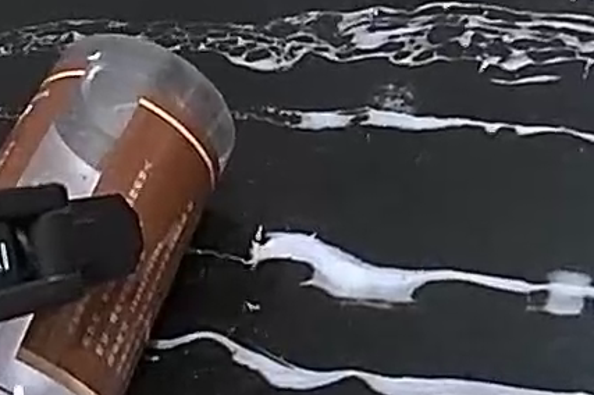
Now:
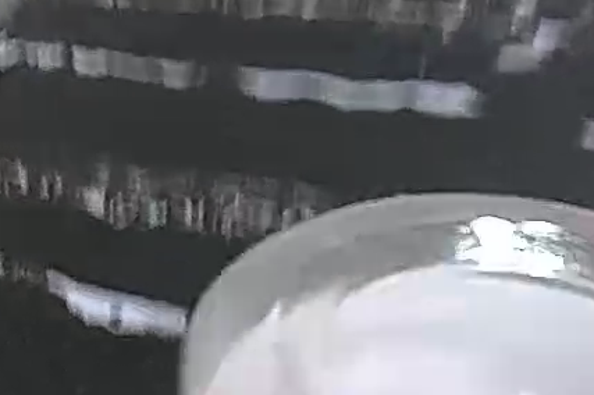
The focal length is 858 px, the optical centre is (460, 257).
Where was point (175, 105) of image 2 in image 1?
out of view
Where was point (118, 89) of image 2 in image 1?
out of view
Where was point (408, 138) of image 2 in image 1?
out of view
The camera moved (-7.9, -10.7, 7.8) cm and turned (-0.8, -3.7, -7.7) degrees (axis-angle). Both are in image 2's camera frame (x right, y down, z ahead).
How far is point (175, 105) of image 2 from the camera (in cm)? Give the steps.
Same point in image 1: out of view, so can't triangulate
Depth ≈ 29.5 cm
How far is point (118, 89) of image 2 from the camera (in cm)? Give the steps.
Same point in image 1: out of view, so can't triangulate
Depth ≈ 30.6 cm
